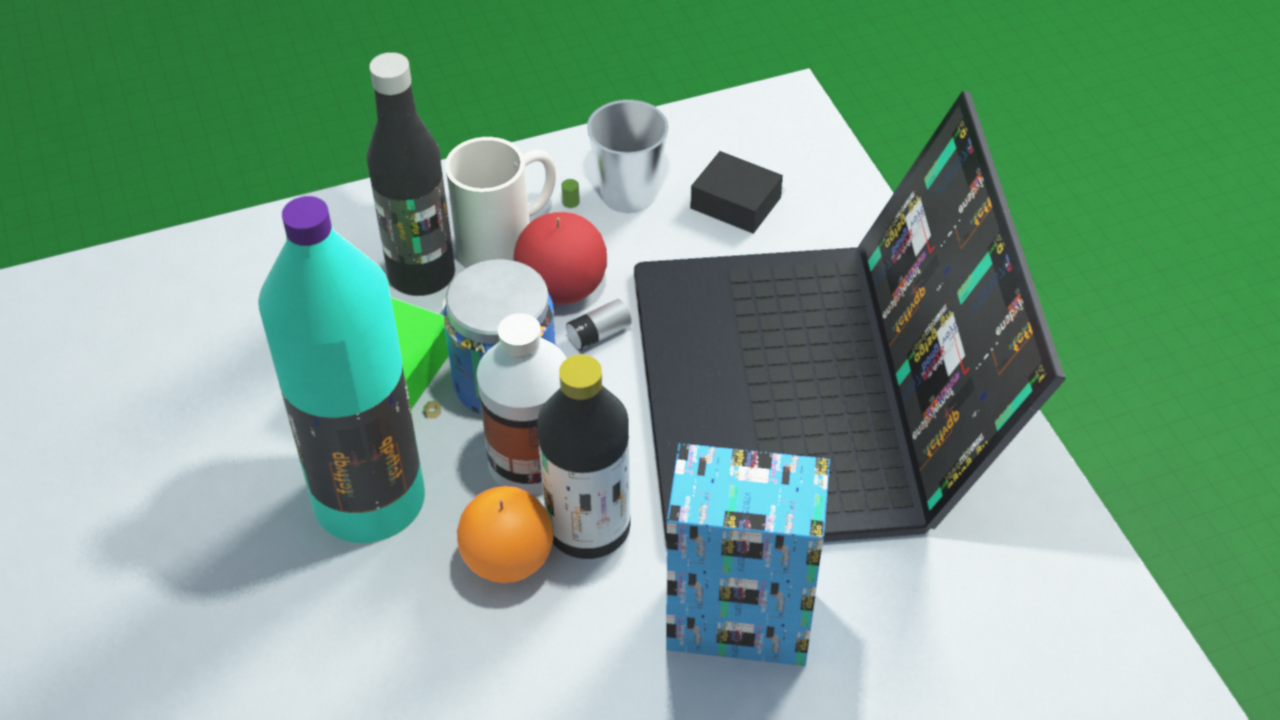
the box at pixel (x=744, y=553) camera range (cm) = 109
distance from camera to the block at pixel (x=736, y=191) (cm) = 147
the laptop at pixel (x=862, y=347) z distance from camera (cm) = 137
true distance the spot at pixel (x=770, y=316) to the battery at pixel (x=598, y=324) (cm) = 15
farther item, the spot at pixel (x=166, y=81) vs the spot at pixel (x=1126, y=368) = spot at pixel (x=166, y=81)
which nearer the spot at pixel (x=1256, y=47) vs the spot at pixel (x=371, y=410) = spot at pixel (x=371, y=410)
